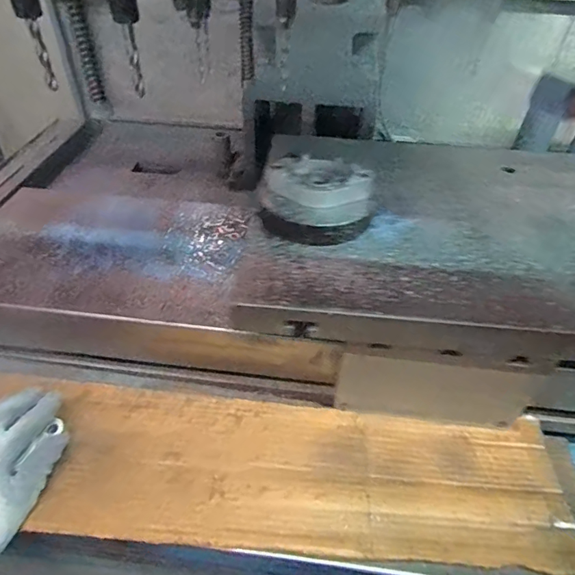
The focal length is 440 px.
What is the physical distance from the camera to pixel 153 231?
555 millimetres

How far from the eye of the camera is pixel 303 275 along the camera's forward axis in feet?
1.30

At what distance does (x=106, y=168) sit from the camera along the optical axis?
3.029ft

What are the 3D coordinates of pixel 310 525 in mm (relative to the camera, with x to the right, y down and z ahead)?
(20, 209, 390)

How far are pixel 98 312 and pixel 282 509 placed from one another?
265mm

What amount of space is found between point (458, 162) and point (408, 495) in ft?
1.28

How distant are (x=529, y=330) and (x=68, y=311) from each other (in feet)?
1.41

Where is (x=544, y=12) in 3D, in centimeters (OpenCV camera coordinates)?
(46.3, -49.5, 80.0)

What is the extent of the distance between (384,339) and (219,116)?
0.80 metres

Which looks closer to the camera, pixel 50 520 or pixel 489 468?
pixel 50 520

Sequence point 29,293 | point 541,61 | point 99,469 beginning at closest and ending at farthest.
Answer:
1. point 99,469
2. point 29,293
3. point 541,61

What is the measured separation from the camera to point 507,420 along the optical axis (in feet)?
1.48

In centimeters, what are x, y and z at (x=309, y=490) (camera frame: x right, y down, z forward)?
(2.0, 18.8, 41.1)

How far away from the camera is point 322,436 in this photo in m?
0.45

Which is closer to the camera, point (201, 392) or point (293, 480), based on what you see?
point (293, 480)

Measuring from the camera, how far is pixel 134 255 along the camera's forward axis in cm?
51.9

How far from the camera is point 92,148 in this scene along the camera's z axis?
955mm

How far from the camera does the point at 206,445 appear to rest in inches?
17.30

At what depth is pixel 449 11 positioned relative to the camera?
2.645 feet

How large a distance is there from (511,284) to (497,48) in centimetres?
68.4

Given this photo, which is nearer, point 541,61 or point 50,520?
point 50,520

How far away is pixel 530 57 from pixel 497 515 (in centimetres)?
84.5

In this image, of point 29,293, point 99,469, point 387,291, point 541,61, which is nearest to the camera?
point 387,291
